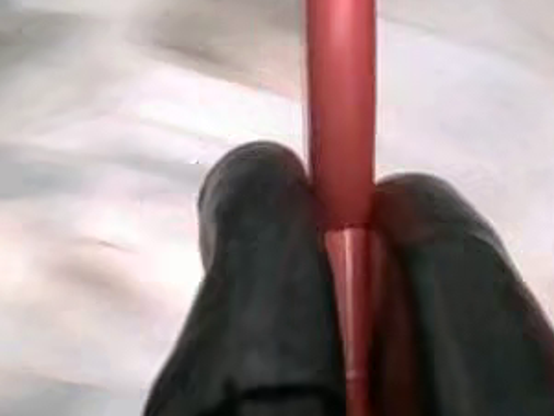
### Distance from camera to the point at (354,32): does it exceed 4 cm? Write 1 for yes and 0 for no.
1

### Does the gap between the lens and the point at (359,133) exceed 20 cm? Write 1 for yes and 0 for no.
0

### Compute the depth of the point at (429,190) in camera coordinates.
Depth: 8.8 cm.

### Work out how far the point at (332,146) is from the camera's viewpoint.
9.0 cm.

### Between the point at (359,133) and the point at (332,146), what's the distance?
roughly 0.4 cm

### What's the spatial distance between the point at (429,190) and the point at (354,32)?
Straight line: 2.1 cm.

